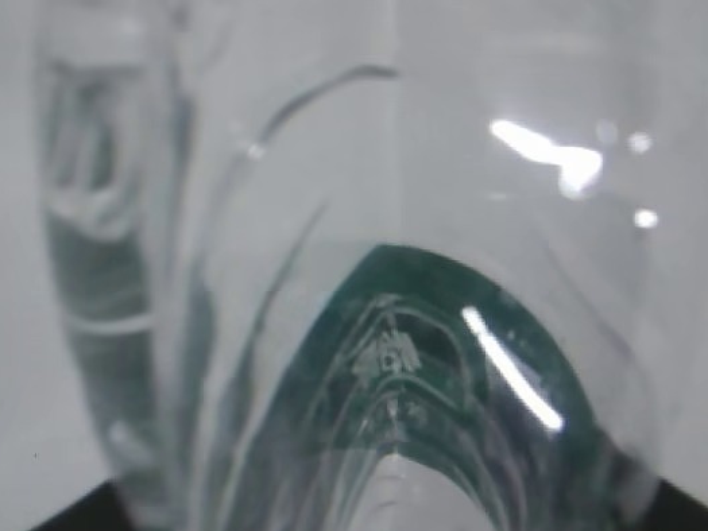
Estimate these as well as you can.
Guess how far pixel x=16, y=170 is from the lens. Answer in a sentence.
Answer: I'd say 8.6 inches.
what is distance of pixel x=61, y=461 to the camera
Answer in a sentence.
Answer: It's about 10.4 inches away.
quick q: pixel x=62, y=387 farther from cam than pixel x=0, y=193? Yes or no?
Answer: Yes
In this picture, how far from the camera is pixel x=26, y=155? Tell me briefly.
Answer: Maybe 8.8 inches.
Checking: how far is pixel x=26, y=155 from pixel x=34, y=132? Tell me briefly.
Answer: About 0.3 inches, straight-line.
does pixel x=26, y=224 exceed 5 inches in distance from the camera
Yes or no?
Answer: Yes
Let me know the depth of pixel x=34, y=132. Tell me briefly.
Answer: Roughly 8.9 inches.
